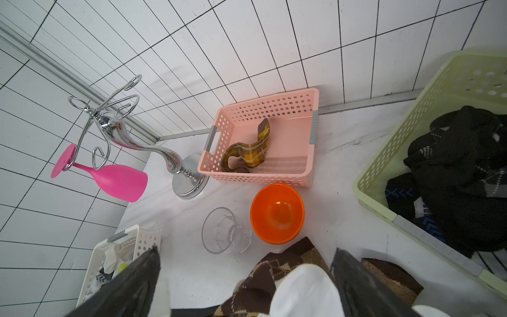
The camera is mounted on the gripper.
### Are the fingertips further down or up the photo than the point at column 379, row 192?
down

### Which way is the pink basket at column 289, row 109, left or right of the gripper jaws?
right

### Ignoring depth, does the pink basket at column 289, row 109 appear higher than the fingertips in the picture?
yes

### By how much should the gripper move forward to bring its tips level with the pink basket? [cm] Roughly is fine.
42

